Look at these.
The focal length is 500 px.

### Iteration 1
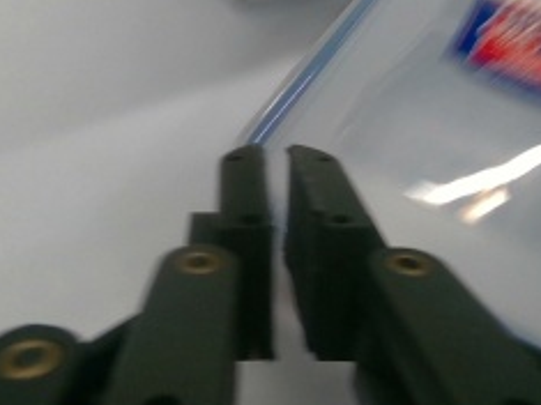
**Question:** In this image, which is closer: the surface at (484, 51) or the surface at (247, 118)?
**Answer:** The surface at (484, 51), it seems.

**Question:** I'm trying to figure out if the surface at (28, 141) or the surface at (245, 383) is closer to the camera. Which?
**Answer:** It looks like the surface at (245, 383) is nearer.

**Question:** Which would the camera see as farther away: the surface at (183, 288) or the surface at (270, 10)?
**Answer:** The surface at (270, 10) is deeper.

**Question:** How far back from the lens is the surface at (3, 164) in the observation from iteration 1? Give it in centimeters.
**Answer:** I'd say 20.8cm.


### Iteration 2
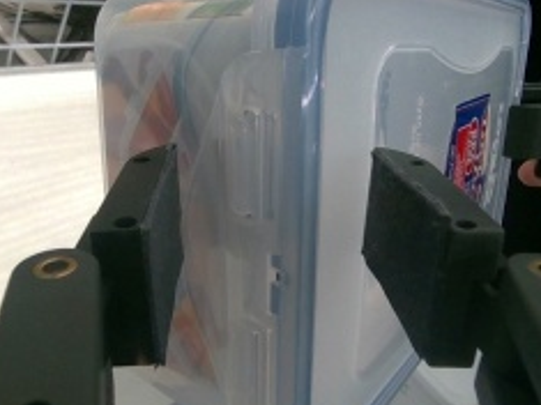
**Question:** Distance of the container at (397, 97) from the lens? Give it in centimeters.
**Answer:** About 16.9cm.

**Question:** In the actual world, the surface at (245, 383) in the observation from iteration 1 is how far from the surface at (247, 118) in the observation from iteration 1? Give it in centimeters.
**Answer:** Straight line: 11.7cm.

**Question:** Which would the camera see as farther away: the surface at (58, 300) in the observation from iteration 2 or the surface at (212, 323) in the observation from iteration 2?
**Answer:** The surface at (212, 323) in the observation from iteration 2 is deeper.

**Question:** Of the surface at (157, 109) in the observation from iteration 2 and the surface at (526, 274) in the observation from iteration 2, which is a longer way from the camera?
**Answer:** The surface at (157, 109) in the observation from iteration 2 is further away.

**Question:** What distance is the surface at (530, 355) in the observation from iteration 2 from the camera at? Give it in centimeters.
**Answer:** The surface at (530, 355) in the observation from iteration 2 sits about 6.6cm away.

